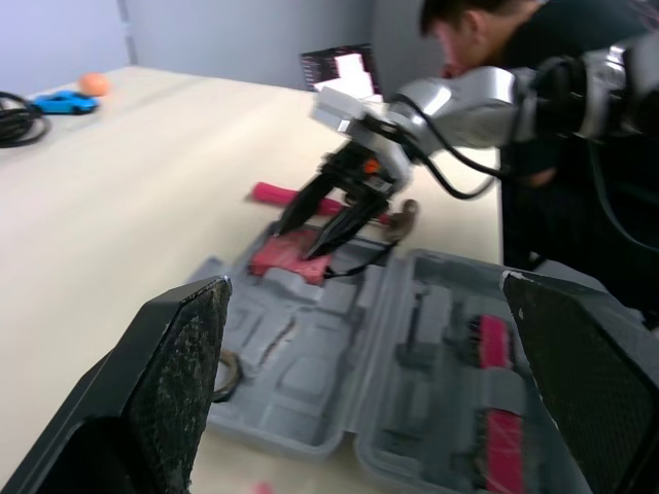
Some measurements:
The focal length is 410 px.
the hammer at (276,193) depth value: 17.4 in.
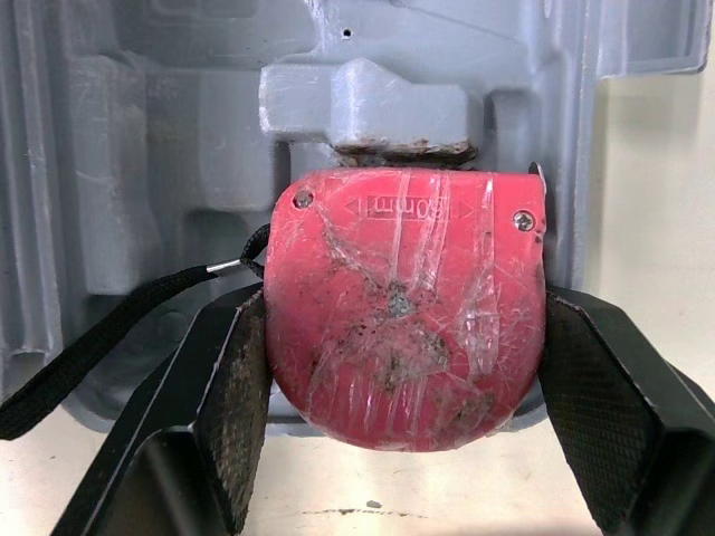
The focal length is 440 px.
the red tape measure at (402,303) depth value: 3.3 in.
